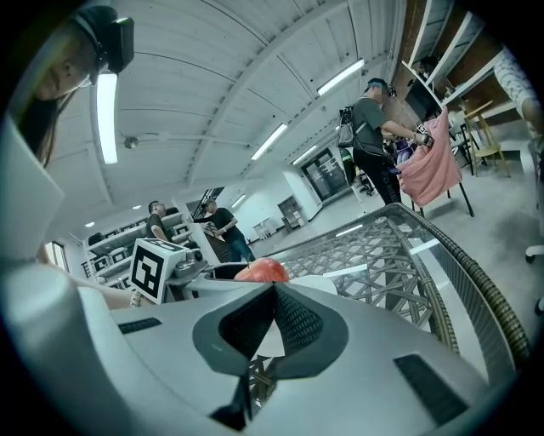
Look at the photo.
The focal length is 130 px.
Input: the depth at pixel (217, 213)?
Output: around 2129mm
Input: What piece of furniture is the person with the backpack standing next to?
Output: A chair draped with a pink cloth
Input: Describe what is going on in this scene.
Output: A gripper is pointed toward a woven table in a large indoor room with a white ceiling and strip lights. Several people are around the room, including one on the right handling a cloth and two standing in the background near shelves. Chairs are visible on the right side.
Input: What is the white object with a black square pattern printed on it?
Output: A cube with a fiducial marker
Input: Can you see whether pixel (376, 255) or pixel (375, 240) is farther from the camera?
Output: pixel (375, 240)
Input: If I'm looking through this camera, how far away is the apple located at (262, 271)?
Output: around 162mm
